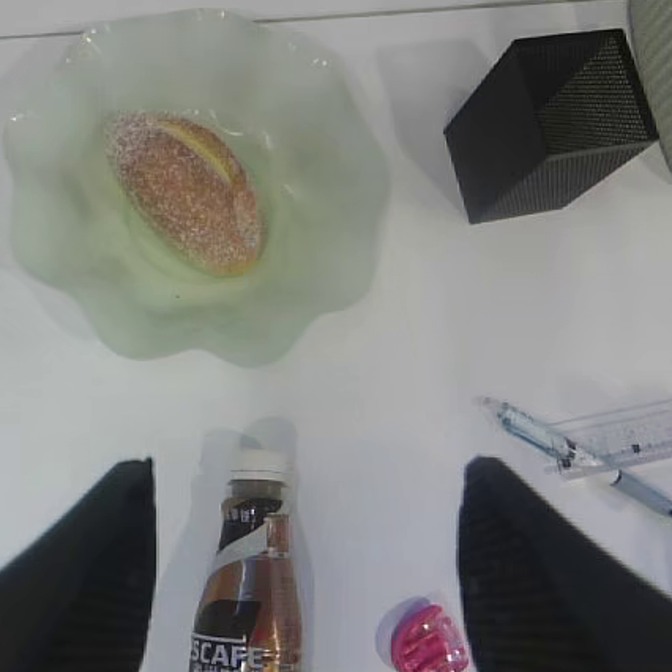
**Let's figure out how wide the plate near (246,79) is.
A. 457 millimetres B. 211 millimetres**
B. 211 millimetres

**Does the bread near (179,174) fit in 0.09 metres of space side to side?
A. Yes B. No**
A. Yes

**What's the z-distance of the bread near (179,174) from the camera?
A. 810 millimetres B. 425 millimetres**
B. 425 millimetres

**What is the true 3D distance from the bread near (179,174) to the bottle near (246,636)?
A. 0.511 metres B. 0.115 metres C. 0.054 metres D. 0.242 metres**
D. 0.242 metres

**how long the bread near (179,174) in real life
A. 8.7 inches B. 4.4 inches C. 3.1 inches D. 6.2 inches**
B. 4.4 inches

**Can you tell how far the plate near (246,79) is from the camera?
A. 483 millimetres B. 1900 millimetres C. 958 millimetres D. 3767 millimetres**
A. 483 millimetres

